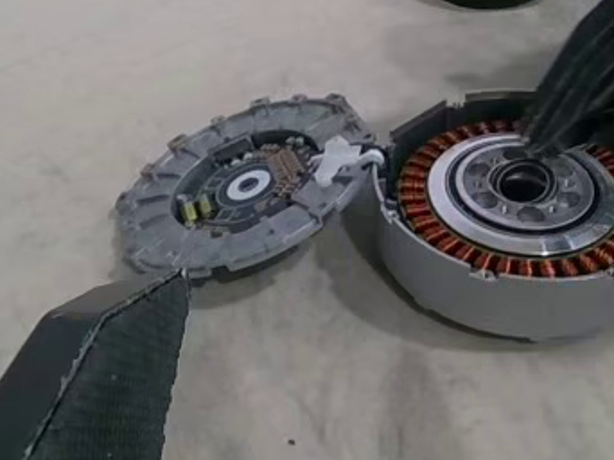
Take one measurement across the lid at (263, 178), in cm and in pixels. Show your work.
Actual size: about 8.8 cm
Endpoints: (123, 246), (367, 129)
Size in pixels = sqrt((367 - 123)^2 + (246 - 129)^2) = 271 px
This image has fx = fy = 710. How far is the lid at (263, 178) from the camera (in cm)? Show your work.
Distance from the camera = focal length * actual size / size in pixels = 710 * 8.8 / 271 = 23.1 cm
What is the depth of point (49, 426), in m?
0.062
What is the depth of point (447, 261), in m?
0.185
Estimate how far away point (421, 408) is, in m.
0.187
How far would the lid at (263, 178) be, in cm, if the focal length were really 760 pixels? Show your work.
Distance from the camera = focal length * actual size / size in pixels = 760 * 8.8 / 271 = 24.7 cm
